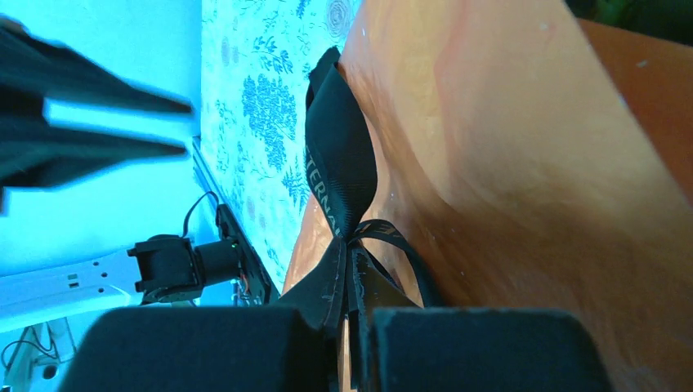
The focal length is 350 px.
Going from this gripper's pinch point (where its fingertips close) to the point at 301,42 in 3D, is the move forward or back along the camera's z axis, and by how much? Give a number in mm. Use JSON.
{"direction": "forward", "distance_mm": 170}

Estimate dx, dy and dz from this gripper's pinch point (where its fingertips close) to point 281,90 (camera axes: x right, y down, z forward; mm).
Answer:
(-70, -133, 217)

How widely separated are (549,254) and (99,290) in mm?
481

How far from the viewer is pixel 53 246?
2.269 feet

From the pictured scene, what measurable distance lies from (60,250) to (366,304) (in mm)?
860

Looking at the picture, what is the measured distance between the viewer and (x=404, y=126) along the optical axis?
0.133m

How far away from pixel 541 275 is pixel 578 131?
0.041m

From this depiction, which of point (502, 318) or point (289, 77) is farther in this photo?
point (289, 77)

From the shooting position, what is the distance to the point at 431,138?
122 millimetres

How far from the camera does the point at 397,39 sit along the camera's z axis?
13.1cm

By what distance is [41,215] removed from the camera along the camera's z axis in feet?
2.118

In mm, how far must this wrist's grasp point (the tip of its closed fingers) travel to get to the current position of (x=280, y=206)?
274

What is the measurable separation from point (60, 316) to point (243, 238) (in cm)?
22.9

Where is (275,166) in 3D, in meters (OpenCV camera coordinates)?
(-0.085, -0.039, 0.406)

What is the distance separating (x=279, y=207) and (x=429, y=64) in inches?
12.64

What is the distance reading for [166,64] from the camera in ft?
2.017

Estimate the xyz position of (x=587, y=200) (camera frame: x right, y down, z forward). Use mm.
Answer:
(57, 0, 84)

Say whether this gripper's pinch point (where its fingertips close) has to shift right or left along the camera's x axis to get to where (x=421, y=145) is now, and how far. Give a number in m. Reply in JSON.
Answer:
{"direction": "right", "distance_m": 0.026}

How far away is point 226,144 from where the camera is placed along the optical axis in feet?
1.779

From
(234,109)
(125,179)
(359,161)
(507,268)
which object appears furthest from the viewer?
(125,179)

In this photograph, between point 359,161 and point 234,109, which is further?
point 234,109

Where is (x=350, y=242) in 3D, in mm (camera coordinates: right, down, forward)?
(0, 16, 132)

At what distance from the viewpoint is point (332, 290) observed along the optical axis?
0.285 ft

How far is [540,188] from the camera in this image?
0.304 ft

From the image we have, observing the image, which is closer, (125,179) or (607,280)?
(607,280)

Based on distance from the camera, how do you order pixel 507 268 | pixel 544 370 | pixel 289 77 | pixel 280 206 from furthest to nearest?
pixel 280 206, pixel 289 77, pixel 507 268, pixel 544 370

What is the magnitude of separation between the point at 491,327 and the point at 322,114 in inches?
5.50
